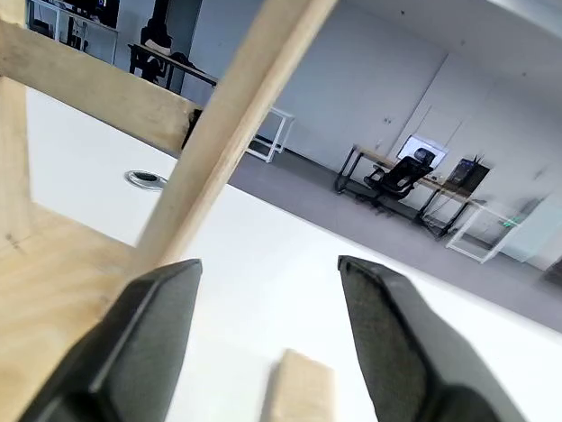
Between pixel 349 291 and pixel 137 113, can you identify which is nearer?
pixel 349 291

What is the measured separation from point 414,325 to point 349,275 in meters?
0.03

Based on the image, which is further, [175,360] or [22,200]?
[22,200]

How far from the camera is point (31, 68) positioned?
141mm

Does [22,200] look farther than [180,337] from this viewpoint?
Yes

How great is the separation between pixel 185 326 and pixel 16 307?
0.14m

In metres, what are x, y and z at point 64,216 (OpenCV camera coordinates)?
(-0.185, 0.005, 0.232)

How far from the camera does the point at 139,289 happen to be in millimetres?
68

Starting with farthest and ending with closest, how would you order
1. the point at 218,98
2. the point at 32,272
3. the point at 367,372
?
the point at 32,272
the point at 218,98
the point at 367,372

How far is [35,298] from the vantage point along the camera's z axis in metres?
0.16

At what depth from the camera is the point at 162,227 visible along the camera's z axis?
13.8 cm

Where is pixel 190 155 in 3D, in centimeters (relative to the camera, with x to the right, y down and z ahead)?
(-4.3, -2.6, 13.2)

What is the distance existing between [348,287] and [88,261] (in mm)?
200

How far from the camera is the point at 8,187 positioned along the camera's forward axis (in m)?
0.17

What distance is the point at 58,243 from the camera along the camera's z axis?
0.669 feet

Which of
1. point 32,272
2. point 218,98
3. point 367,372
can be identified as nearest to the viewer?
point 367,372

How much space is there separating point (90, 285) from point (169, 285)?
152mm

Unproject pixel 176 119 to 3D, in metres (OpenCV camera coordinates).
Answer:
(-0.052, -0.045, 0.141)

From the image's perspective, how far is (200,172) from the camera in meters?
0.13

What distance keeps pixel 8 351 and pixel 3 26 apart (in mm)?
165

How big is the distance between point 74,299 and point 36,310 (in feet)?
0.06

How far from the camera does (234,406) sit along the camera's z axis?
6.61 inches

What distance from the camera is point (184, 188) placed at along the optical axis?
134 millimetres
